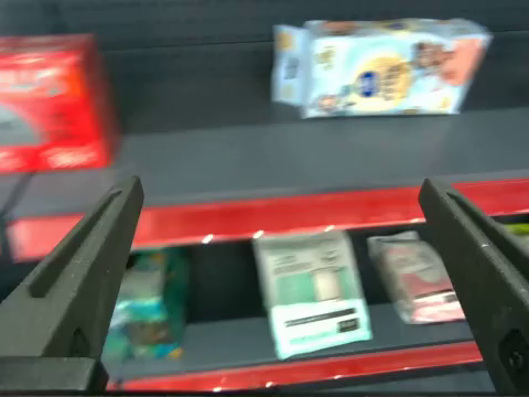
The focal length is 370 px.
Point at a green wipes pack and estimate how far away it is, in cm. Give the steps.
Position in the image: (312, 290)
Opposite edges: (265, 300), (358, 278)
Size in the image = sqrt((358 - 265)**2 + (300 - 278)**2) = 96 px
Physical size ~ 18.7 cm
Distance from the camera = focal length * physical size / size in the image = 370 * 18.7 / 96 = 72.1 cm
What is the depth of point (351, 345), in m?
0.689
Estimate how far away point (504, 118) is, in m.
0.492
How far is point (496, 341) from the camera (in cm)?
9.4
